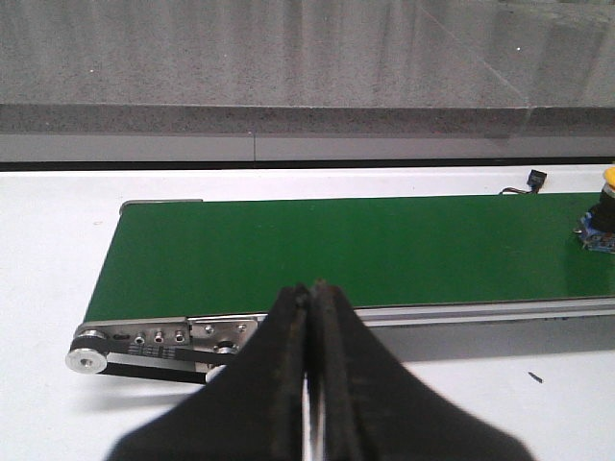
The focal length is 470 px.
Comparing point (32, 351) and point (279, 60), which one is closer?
point (32, 351)

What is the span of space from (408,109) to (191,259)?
0.36 m

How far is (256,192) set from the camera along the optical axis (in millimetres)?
616

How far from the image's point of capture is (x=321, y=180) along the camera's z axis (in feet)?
2.12

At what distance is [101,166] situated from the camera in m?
0.64

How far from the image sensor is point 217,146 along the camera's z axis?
644 millimetres

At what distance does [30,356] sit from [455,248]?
38.3cm

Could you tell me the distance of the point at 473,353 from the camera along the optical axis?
42.9 centimetres

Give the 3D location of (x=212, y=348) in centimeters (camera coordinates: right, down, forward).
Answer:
(-7.5, 10.9, 37.1)

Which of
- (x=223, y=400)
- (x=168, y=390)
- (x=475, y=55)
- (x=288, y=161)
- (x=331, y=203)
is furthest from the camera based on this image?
(x=475, y=55)

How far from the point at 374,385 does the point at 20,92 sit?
0.67m

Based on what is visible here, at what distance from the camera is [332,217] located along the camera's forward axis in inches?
18.37

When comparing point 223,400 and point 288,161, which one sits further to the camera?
point 288,161

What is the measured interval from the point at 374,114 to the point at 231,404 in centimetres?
58.7

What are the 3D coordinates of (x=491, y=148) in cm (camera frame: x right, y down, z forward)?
(26.7, -8.9, 69.1)

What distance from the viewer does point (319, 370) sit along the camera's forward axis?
9.0 centimetres

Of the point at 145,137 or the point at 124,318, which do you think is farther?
the point at 145,137

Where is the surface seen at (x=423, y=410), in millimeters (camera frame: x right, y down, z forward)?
(15, 27, 64)

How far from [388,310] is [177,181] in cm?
36.4

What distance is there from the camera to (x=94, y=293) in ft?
1.22

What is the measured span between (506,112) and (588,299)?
0.32 m

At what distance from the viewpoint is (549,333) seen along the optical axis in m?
0.45

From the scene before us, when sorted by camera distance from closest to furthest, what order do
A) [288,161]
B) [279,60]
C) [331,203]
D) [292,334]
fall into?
[292,334] < [331,203] < [288,161] < [279,60]
